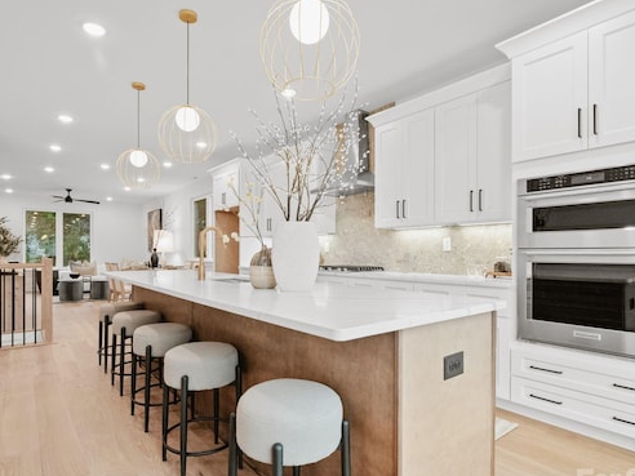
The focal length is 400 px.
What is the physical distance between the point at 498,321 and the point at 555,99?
58.7 inches

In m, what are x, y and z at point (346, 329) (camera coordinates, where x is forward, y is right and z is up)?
(1.03, 0.07, -0.24)

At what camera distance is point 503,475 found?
197 centimetres

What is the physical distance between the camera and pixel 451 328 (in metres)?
1.45

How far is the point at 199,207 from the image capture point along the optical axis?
9.19 meters

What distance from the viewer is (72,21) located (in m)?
2.86

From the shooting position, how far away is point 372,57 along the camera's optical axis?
3439mm

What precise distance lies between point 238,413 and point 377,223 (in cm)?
308

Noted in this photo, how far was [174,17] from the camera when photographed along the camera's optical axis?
2.84 metres

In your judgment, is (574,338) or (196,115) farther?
(196,115)

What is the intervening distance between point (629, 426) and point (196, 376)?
235cm

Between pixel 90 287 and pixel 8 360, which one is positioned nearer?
pixel 8 360

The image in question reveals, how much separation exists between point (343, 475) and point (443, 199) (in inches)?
107

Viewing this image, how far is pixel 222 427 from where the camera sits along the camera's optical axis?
2234 millimetres

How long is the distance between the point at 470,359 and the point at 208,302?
3.45 feet

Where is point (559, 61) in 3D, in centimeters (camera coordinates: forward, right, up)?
(265, 152, 111)

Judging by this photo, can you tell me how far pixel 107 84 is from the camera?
3.95 m

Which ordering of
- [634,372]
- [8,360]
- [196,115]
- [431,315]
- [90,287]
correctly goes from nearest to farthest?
[431,315] → [634,372] → [196,115] → [8,360] → [90,287]

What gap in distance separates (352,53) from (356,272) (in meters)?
1.92

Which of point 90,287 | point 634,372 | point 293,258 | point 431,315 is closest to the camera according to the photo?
point 431,315

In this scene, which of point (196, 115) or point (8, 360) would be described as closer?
point (196, 115)

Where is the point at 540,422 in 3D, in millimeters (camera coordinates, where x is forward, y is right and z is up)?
(2640, 1455, -1216)

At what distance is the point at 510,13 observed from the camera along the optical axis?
9.38 feet
